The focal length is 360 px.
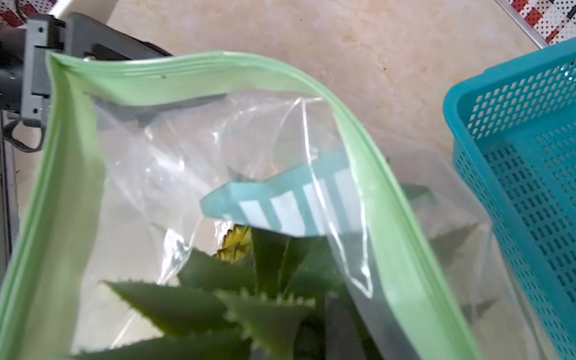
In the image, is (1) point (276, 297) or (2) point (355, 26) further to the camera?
(2) point (355, 26)

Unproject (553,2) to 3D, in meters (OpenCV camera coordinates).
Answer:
(0.387, -0.240, 0.481)

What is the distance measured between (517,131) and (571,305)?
0.219 m

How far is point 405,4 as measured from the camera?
0.521m

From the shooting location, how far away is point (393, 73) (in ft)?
1.580

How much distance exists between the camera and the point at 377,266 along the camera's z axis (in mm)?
88

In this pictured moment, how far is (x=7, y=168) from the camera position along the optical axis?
0.472 m

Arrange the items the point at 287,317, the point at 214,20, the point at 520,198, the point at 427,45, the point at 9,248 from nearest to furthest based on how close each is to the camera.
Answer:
1. the point at 287,317
2. the point at 520,198
3. the point at 9,248
4. the point at 427,45
5. the point at 214,20

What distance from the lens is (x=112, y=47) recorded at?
0.215 m

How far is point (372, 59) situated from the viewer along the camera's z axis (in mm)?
492

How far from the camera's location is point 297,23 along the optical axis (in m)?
0.523

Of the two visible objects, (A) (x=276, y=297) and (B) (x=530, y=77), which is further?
(B) (x=530, y=77)

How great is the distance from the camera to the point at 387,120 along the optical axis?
18.08 inches

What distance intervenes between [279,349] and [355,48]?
481 millimetres

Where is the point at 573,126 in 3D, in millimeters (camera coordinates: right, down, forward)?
(362, -65, 439)

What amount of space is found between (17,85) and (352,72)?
1.230ft

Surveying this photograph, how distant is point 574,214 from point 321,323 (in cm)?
44.8

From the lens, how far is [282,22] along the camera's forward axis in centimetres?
52.4

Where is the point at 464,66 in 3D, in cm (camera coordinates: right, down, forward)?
(24.6, -14.8, 47.8)

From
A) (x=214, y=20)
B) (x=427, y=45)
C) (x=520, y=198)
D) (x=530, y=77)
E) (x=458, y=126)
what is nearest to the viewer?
(x=458, y=126)

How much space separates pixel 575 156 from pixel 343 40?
1.066ft

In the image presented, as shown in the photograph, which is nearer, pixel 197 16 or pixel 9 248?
pixel 9 248
